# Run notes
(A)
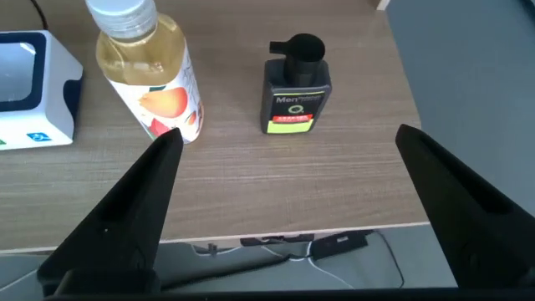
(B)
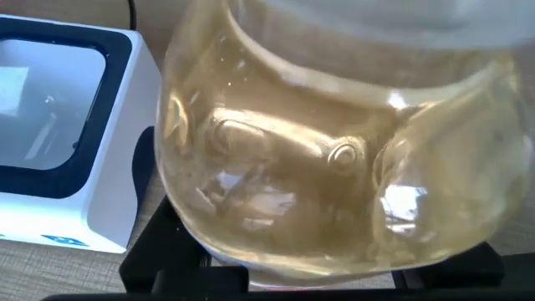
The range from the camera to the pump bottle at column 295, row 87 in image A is 0.25 m.
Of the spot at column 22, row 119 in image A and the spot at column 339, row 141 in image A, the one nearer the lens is the spot at column 22, row 119 in image A.
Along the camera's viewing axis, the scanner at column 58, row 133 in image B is 0.13 m out.
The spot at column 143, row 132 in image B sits 0.15 m from the camera.
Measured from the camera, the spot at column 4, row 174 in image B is 0.12 m away.
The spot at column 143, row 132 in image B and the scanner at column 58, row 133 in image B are 0.04 m apart.
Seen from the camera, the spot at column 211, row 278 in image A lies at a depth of 0.94 m.
